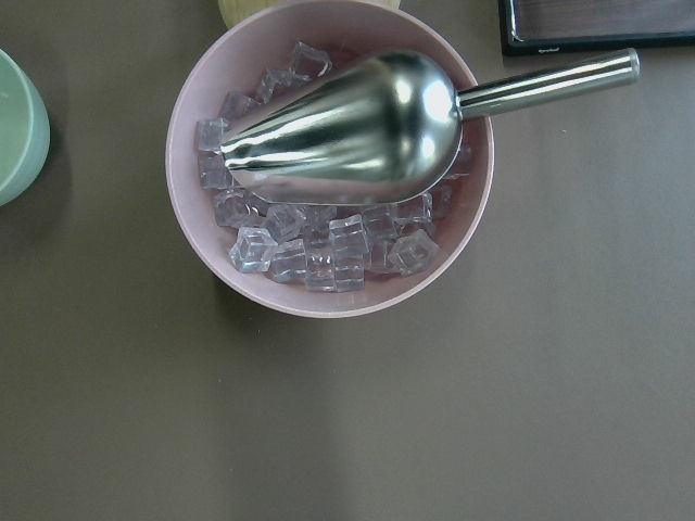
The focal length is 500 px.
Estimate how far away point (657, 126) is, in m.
0.40
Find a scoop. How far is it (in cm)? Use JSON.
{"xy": [367, 135], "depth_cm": 29.3}
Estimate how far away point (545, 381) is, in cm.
38.8
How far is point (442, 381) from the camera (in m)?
0.39
